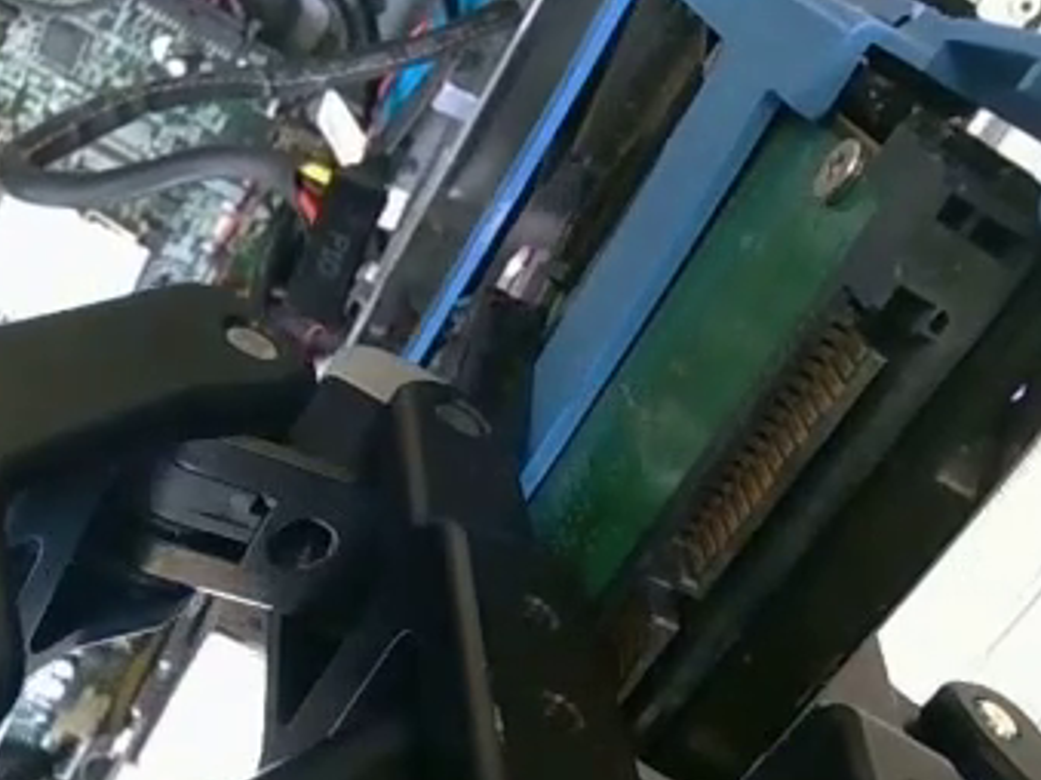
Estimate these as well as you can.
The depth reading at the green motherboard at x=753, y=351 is 10.7 centimetres.
